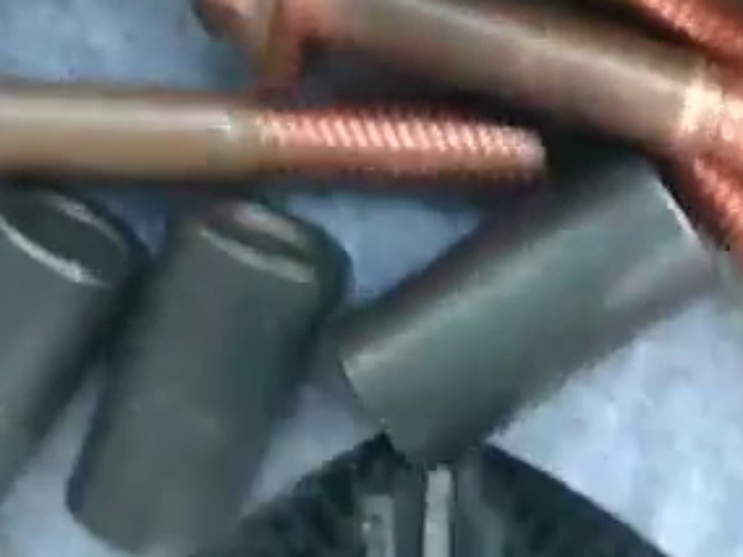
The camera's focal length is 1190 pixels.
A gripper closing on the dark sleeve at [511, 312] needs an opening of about 1.7 centimeters.
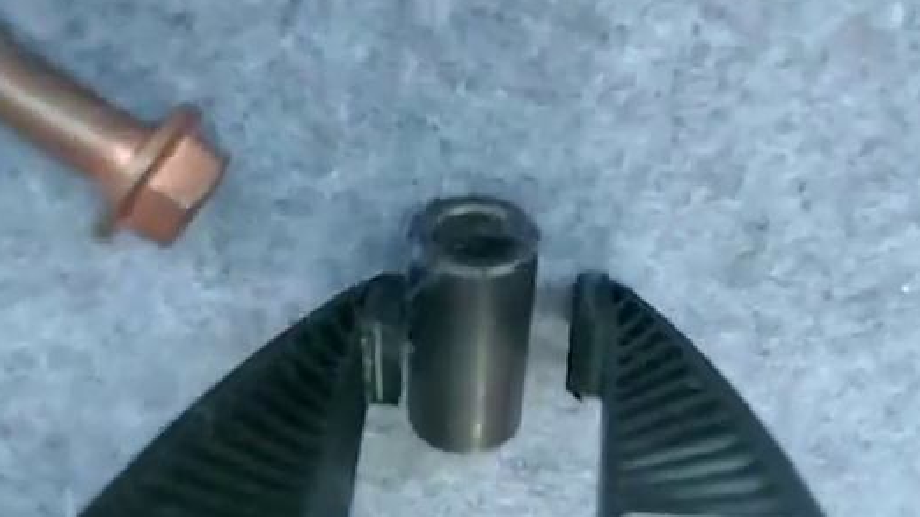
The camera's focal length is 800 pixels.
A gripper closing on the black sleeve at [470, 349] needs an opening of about 1.7 centimeters.
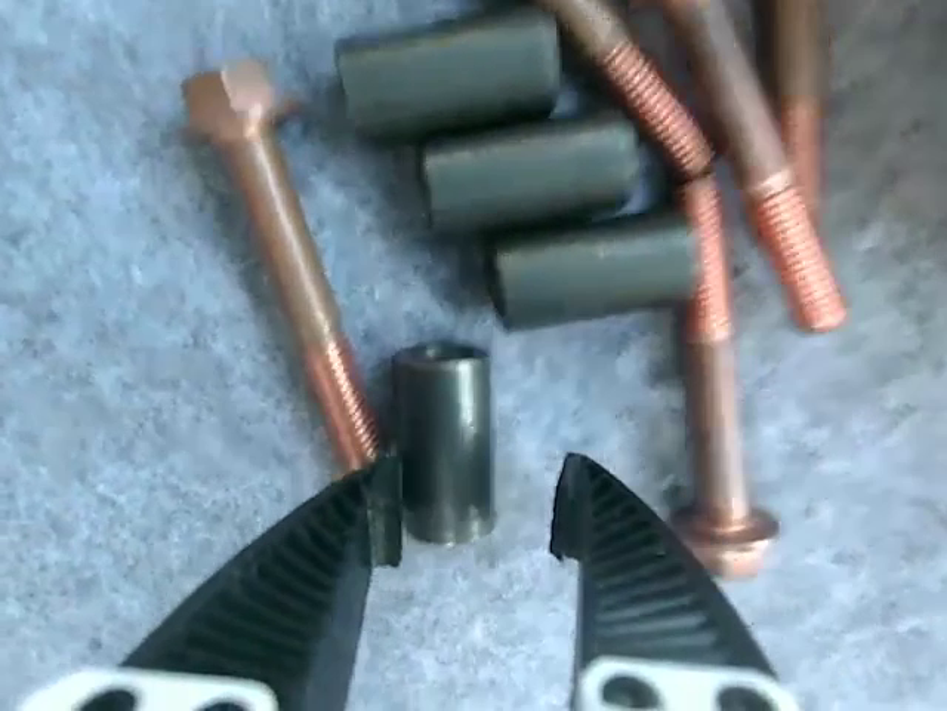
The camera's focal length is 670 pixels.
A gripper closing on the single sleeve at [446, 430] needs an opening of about 2.0 centimeters.
